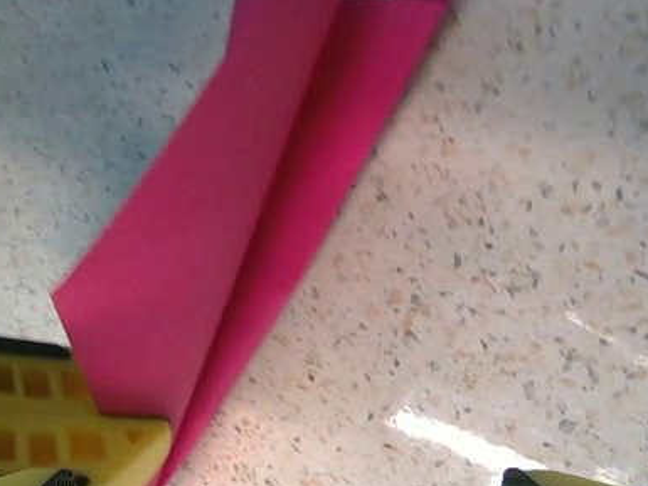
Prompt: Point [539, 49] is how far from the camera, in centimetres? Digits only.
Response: 14.5

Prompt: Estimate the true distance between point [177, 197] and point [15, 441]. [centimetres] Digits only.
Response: 7.7

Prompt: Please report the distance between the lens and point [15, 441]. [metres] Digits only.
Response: 0.159

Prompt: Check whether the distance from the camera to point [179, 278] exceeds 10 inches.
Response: no

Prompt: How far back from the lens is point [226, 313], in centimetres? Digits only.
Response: 19.8

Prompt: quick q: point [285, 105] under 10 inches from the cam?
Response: yes

